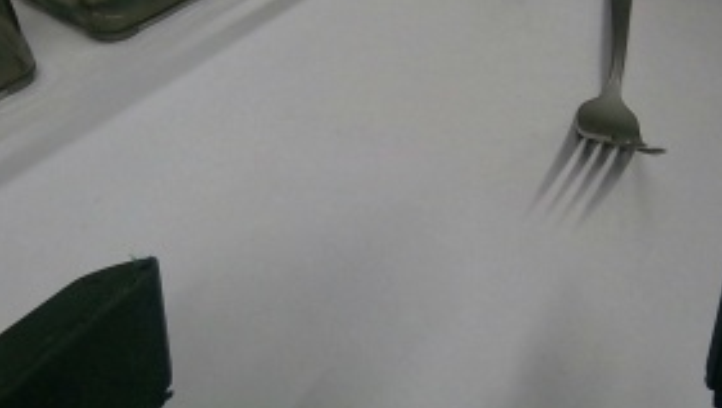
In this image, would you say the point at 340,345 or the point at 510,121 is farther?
the point at 510,121

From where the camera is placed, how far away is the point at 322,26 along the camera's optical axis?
0.757 feet

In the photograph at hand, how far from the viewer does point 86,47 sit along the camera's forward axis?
209 mm

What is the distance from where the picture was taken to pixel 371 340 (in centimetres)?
14.1

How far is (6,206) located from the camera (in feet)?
0.523

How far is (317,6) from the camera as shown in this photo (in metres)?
0.241

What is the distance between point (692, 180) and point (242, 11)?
183 millimetres

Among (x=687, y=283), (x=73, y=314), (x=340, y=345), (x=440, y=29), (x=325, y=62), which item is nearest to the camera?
(x=73, y=314)

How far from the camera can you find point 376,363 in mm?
137

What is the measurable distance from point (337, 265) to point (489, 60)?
0.388 ft

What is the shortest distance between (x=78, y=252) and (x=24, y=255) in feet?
0.043

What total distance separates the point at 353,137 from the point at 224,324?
7.9 cm

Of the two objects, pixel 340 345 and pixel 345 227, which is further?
pixel 345 227

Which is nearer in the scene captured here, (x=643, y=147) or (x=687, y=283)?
(x=687, y=283)

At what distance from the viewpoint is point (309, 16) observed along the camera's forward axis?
0.235 meters

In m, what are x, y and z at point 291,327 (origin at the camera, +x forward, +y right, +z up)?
(0.142, -0.018, -0.032)

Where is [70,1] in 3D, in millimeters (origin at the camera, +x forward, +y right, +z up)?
(206, -102, 71)

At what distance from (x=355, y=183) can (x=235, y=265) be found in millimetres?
46

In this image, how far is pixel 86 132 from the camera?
0.595ft

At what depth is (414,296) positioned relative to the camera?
0.493 ft

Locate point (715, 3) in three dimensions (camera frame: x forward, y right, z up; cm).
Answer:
(27.6, 17.7, 10.0)

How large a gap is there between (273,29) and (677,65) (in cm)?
17.0

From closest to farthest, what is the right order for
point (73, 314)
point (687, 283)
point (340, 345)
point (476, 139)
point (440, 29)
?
point (73, 314)
point (340, 345)
point (687, 283)
point (476, 139)
point (440, 29)
